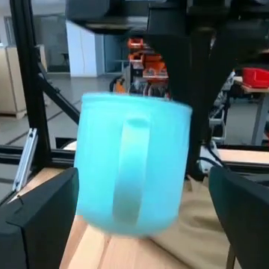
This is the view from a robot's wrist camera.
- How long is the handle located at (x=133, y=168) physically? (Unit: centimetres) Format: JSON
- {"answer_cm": 6.7}
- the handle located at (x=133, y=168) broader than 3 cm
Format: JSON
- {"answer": false}
